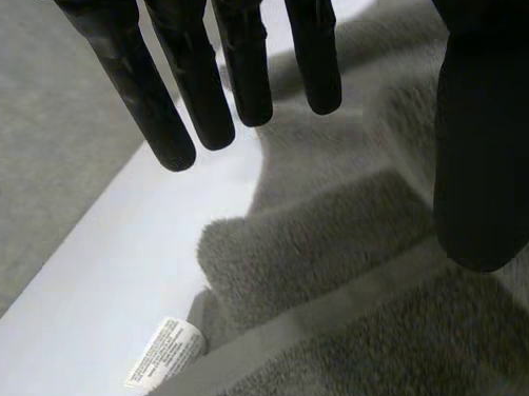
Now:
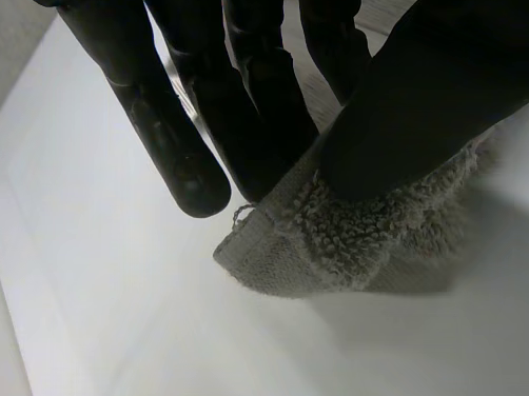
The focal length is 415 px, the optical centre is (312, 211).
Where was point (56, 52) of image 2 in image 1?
[13, 334]
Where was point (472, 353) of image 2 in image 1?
out of view
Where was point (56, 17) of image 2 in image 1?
[26, 286]
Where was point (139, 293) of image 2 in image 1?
out of view
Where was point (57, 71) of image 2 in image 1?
[6, 362]
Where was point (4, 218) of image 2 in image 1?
out of view
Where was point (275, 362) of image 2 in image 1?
out of view
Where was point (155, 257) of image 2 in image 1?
out of view
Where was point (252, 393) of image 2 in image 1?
out of view
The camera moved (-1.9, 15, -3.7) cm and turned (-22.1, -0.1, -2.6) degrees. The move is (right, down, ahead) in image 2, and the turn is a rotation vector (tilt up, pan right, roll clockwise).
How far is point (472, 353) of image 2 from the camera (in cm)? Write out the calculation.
Match in image 1: out of view, so can't triangulate
Depth: about 15.8 cm
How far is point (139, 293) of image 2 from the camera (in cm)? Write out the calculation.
Match in image 1: out of view, so can't triangulate
Depth: about 28.5 cm
